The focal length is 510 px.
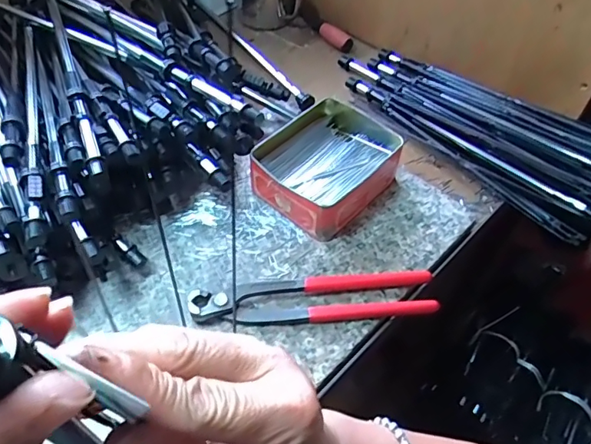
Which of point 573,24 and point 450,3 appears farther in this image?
point 450,3

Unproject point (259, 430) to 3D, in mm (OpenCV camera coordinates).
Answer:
(-12, 71, 173)

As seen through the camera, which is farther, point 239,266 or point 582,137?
point 582,137

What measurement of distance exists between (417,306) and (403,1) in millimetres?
396

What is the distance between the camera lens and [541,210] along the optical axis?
0.48 metres

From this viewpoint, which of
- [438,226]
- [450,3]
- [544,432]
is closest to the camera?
[438,226]

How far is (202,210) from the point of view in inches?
18.72

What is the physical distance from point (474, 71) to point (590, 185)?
0.702ft

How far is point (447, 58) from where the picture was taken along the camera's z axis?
2.049ft

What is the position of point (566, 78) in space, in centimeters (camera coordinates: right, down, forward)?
(28.3, -14.9, 53.0)

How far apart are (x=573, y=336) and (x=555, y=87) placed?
72.7 cm

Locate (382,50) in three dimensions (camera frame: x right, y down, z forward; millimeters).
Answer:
(114, -225, 665)

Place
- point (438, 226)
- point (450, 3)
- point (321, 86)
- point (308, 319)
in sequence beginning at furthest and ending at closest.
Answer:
point (321, 86) → point (450, 3) → point (438, 226) → point (308, 319)

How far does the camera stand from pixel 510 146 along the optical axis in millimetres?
513

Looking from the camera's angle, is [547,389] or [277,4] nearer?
[277,4]

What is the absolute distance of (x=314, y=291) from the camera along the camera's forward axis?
42.5cm

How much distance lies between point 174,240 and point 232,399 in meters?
0.30

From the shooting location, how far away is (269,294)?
41.9 cm

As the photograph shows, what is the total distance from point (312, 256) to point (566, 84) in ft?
1.09

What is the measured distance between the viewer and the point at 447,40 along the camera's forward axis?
24.00 inches

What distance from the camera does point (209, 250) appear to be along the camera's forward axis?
45.2 centimetres

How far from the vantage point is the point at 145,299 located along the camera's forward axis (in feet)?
1.38

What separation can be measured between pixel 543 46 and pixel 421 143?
155 millimetres
